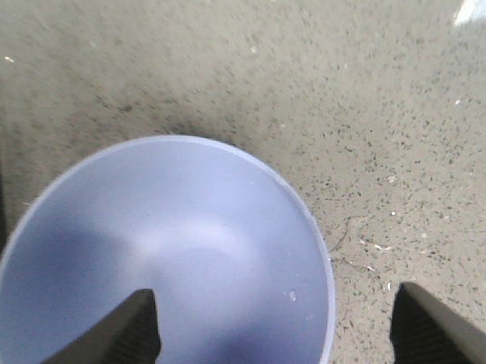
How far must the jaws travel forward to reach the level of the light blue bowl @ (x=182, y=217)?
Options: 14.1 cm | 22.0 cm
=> 14.1 cm
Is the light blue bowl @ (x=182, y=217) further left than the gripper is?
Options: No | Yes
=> Yes
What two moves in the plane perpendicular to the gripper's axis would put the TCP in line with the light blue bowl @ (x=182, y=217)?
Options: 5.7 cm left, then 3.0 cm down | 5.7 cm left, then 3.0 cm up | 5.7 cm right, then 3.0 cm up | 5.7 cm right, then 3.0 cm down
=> 5.7 cm left, then 3.0 cm down
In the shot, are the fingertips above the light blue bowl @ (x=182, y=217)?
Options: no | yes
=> no
